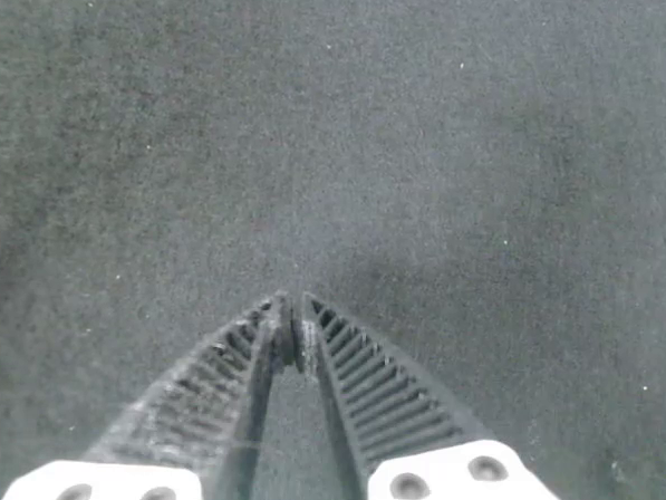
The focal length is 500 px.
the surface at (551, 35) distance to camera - 21.4 centimetres.
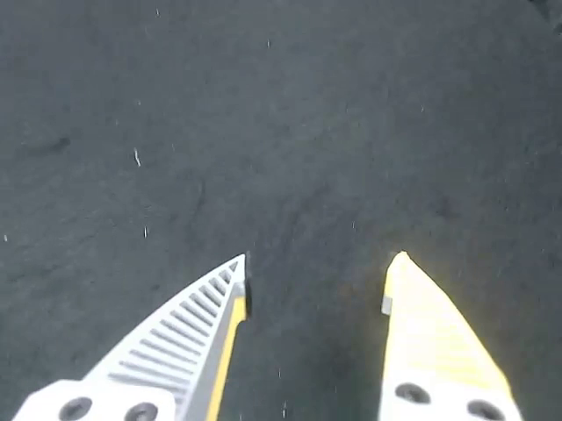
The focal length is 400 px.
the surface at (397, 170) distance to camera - 28.8 centimetres.
